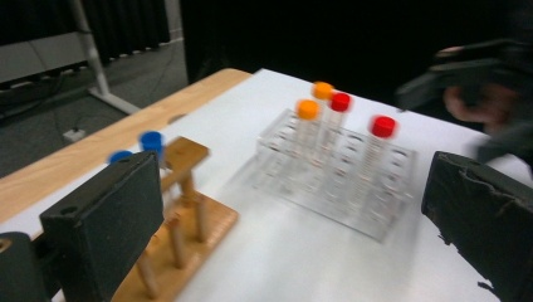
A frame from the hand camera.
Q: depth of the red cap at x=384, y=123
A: 22.4 centimeters
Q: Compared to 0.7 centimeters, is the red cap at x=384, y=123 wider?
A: yes
